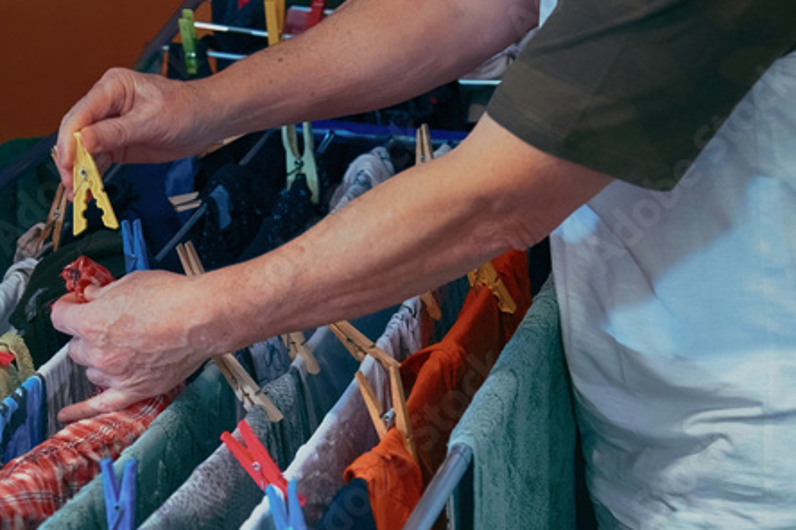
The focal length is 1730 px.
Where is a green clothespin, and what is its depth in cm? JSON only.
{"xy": [189, 42], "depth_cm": 187.8}
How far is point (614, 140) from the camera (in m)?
1.11
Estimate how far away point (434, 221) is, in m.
1.15
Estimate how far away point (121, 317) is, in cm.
121.5
